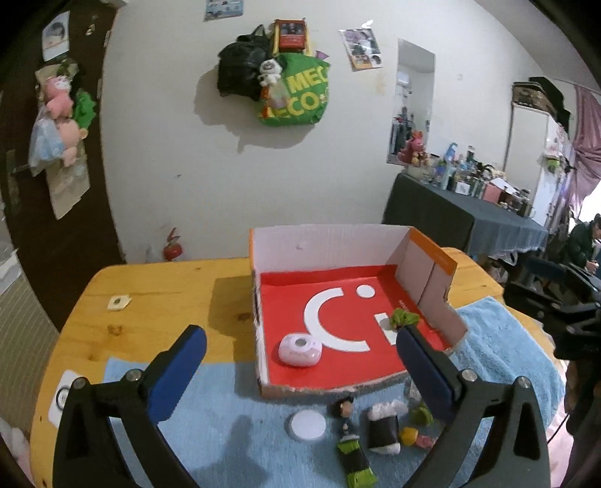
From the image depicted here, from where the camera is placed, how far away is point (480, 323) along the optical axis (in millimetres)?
317

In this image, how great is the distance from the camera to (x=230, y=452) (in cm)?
16.3

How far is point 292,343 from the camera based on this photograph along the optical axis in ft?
0.85

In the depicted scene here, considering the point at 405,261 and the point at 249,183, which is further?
the point at 249,183

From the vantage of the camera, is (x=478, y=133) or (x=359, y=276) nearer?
(x=359, y=276)

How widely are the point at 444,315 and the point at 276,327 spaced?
25.5 cm

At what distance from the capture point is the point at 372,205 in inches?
55.52

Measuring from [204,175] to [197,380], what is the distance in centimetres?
116.1

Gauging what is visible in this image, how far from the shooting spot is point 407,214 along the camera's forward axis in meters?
1.24

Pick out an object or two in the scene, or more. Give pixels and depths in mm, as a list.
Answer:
- small cream tag [118,302]: 317 mm
- open cardboard box [327,240]: 369 mm
- white disc [307,424]: 192 mm
- black-and-white sushi-roll toy [384,428]: 179 mm
- pale blue towel [240,428]: 189 mm
- table [158,293]: 356 mm

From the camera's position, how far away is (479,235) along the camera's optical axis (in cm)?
80.1

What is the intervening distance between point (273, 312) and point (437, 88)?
64.41 inches

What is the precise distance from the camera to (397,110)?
3.523 ft

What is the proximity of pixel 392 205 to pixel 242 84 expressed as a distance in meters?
1.12

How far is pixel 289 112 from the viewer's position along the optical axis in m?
0.91

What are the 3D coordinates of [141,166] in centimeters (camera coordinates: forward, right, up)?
(100.5, -90.9, 53.6)

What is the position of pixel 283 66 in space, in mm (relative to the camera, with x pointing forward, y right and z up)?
(746, -77, 858)

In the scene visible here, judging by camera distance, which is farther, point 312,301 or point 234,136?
point 234,136
